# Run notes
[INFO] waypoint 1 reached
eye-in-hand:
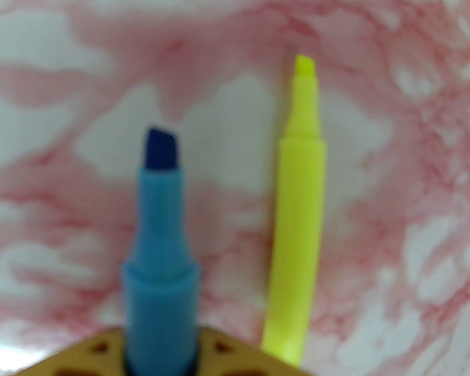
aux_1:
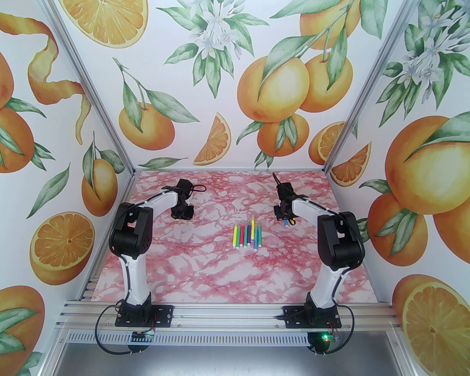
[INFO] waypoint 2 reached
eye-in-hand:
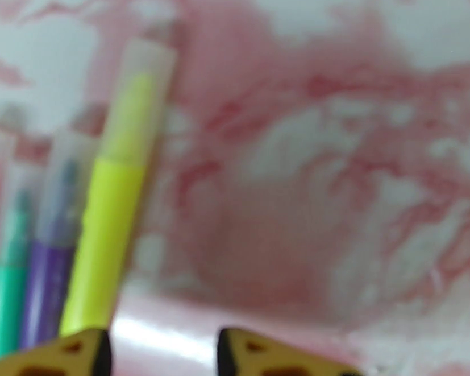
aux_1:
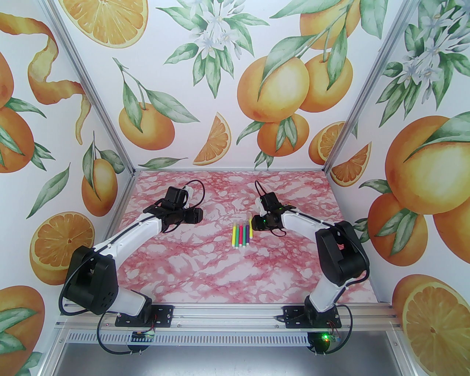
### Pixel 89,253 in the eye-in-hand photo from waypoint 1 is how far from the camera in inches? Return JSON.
{"value_in": 4.2}

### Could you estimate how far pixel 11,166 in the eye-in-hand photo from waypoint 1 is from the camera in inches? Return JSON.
{"value_in": 3.7}

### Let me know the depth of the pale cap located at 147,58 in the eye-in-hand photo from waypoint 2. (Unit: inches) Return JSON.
{"value_in": 4.2}

